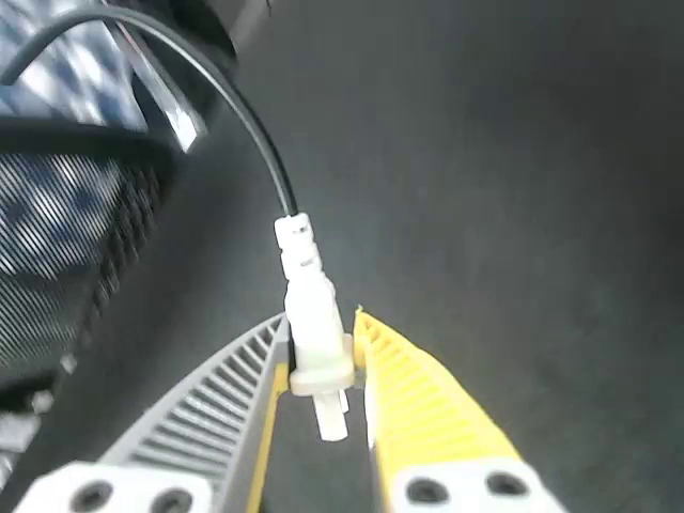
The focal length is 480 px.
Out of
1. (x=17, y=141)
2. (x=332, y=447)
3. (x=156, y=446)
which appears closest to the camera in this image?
(x=156, y=446)

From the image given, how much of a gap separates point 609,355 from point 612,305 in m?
0.024

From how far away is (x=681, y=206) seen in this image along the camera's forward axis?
0.218 meters

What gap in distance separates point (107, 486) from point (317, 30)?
0.972ft

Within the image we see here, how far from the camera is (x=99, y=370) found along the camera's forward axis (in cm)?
39.5

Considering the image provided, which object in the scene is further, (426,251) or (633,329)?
(426,251)

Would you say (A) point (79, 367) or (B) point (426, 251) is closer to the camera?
(B) point (426, 251)

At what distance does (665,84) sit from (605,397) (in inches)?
5.77

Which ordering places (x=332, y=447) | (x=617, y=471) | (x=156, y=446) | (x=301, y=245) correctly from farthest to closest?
1. (x=332, y=447)
2. (x=617, y=471)
3. (x=301, y=245)
4. (x=156, y=446)

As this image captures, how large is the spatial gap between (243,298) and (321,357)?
0.718 ft

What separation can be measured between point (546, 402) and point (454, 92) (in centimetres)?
16.8

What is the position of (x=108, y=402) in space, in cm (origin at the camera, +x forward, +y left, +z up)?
(38.8, 17.7, -12.1)

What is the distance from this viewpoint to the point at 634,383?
0.733 ft

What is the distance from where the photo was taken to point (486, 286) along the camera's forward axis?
0.838 feet

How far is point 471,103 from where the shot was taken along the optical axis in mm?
263

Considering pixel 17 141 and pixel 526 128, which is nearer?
pixel 526 128

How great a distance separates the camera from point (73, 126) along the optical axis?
0.407 meters

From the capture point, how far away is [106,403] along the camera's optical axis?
1.278 feet

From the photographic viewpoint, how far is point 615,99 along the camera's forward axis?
23.2 centimetres

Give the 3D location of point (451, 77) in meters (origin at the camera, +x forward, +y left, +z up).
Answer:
(0.268, -0.066, 0.095)

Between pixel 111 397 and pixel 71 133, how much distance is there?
0.717 ft

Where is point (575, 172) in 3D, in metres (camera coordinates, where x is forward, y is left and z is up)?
(0.238, -0.119, 0.038)

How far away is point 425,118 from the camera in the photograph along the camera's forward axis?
27.4 cm
